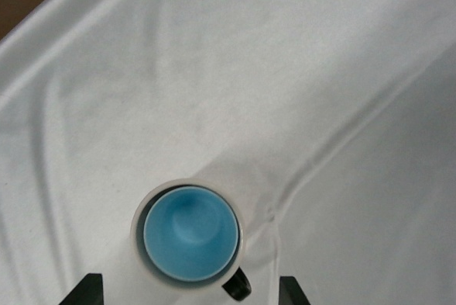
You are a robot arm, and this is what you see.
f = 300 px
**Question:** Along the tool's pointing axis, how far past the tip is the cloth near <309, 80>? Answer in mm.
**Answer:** 175

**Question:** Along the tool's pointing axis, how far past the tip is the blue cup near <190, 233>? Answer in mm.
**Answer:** 96

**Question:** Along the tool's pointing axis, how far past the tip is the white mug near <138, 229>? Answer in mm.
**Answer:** 82

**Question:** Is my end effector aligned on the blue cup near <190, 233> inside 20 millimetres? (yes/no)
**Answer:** Yes

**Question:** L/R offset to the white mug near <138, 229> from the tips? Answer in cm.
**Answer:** left: 4.8

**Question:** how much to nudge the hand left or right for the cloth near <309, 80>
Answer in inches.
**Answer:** right: 4.6

